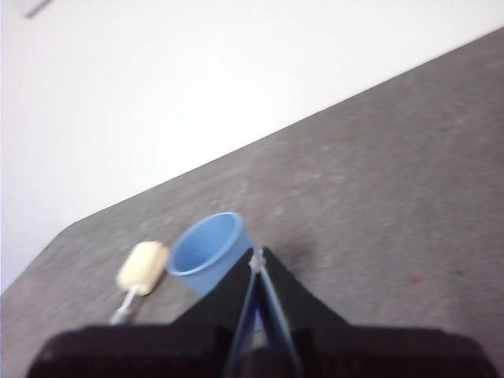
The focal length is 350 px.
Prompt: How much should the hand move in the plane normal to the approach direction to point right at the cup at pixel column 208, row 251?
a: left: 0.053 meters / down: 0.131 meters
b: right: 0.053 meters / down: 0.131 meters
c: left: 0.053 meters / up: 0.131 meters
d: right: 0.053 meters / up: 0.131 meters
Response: a

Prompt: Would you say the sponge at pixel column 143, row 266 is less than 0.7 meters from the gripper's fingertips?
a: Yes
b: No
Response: a

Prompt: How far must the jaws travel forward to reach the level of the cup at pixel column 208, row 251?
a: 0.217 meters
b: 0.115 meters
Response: a

